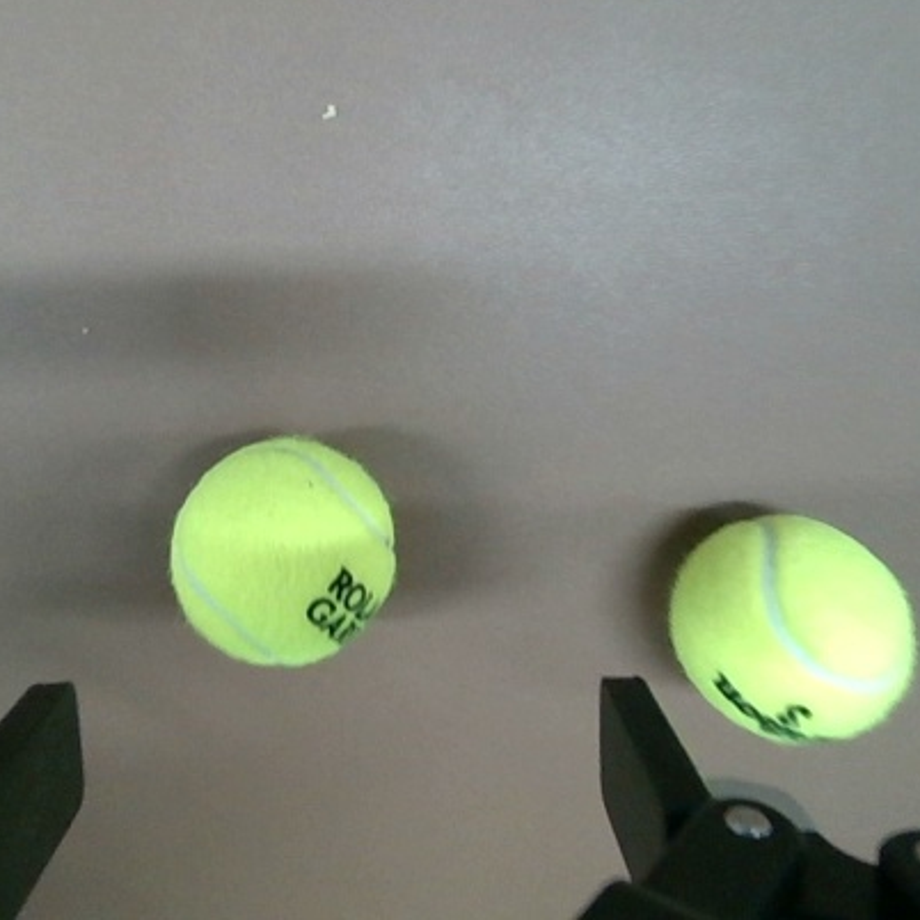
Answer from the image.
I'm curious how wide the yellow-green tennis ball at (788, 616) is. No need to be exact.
7 centimeters.
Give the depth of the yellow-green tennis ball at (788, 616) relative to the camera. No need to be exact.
24 centimeters.
